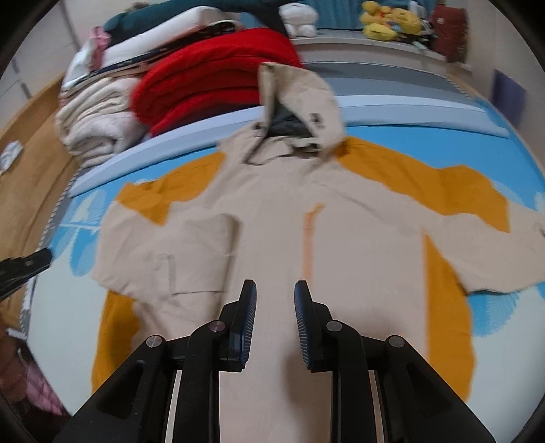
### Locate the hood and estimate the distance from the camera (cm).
299,102, 42 centimetres

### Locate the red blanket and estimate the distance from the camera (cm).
211,78, 45 centimetres

